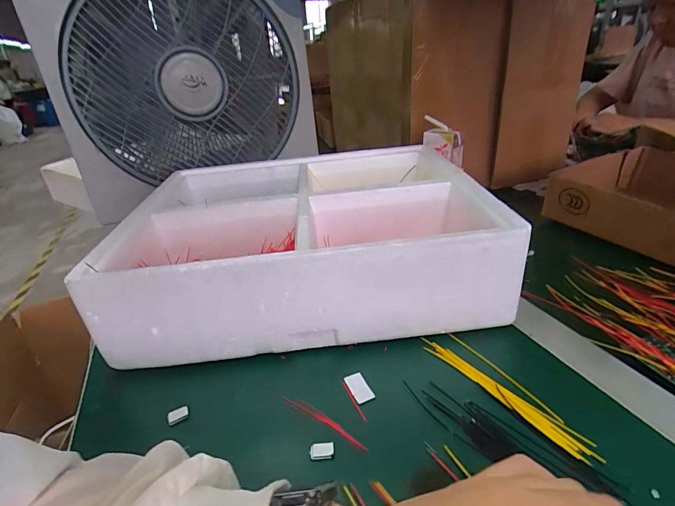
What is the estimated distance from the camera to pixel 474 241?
314 mm

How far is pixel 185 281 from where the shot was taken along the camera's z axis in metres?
0.316

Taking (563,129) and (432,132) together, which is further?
(563,129)

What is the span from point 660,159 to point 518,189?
0.214 meters

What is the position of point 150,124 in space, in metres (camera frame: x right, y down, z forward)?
(-0.272, -0.186, 0.555)

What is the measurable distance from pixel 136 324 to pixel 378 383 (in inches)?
8.54

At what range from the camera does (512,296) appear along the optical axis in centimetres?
35.0

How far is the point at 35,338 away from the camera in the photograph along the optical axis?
0.947 m

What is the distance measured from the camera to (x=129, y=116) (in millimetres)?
545

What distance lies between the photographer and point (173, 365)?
0.361 metres

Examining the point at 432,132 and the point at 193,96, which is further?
the point at 432,132

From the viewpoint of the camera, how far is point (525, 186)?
740 mm

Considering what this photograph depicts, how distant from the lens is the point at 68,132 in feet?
1.777

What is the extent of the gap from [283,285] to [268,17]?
492 millimetres

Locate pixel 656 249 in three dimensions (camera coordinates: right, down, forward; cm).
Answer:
(37.7, -0.4, 45.2)

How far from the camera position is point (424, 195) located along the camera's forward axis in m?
0.458

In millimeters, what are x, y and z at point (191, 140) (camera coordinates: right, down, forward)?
(-223, -173, 585)

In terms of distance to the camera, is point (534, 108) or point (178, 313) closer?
point (178, 313)

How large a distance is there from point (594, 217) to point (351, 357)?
39.6 cm

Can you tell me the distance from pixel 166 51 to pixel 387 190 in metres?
0.352

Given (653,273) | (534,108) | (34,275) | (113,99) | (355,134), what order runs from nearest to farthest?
1. (653,273)
2. (113,99)
3. (534,108)
4. (355,134)
5. (34,275)

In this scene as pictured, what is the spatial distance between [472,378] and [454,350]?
1.47 inches

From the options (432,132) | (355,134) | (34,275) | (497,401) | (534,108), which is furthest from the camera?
(34,275)
